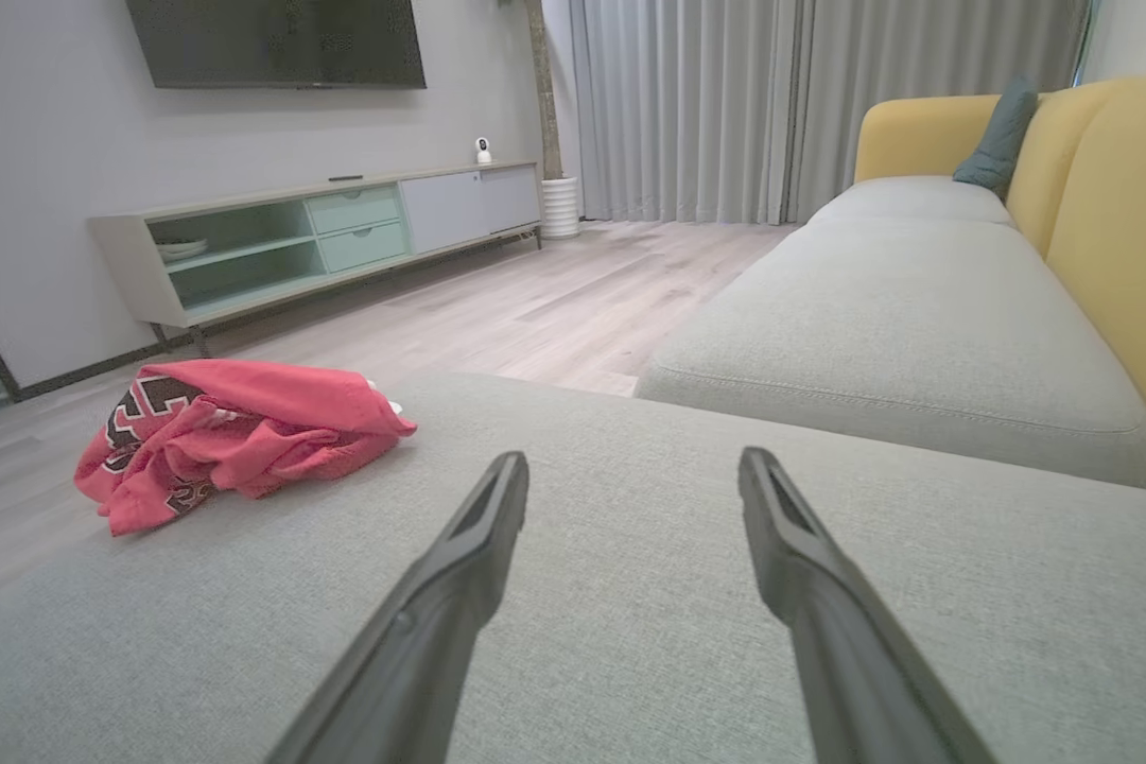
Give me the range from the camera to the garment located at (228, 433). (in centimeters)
Depth: 37.1 cm.
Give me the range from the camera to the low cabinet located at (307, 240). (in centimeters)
Depth: 201.1 cm.
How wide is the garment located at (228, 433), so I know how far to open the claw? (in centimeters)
10.8 cm wide.
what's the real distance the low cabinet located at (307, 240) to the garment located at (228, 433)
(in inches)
roughly 80.0 in
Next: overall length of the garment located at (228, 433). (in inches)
close to 9.7 in
